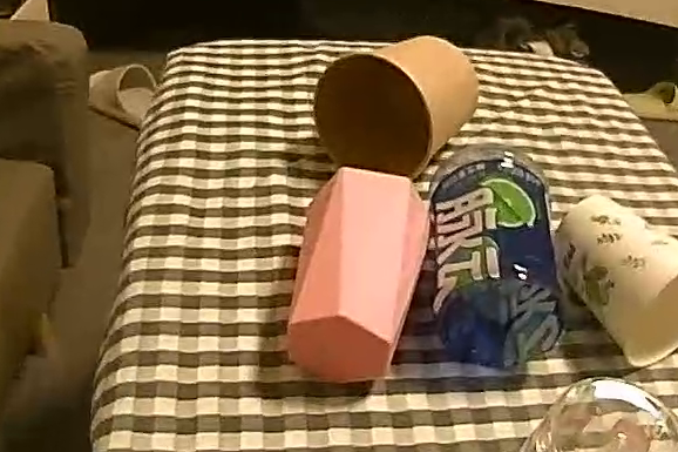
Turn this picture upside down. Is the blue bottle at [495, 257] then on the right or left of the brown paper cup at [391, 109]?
left

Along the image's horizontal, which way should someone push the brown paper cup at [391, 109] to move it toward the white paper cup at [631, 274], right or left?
right

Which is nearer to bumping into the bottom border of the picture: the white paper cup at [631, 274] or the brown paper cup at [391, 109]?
the white paper cup

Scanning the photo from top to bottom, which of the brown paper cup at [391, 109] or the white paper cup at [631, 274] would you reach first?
the brown paper cup

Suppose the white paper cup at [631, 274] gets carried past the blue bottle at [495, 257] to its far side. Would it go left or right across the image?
left

